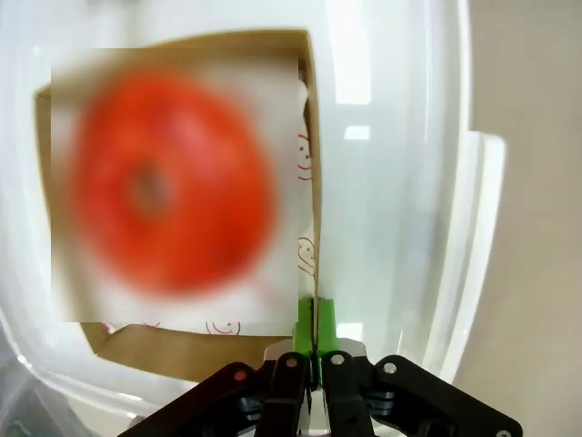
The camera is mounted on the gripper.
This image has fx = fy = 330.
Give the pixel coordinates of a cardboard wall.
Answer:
x=313, y=181
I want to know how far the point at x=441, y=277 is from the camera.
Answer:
It's about 12.7 cm away.
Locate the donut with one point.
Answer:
x=168, y=187
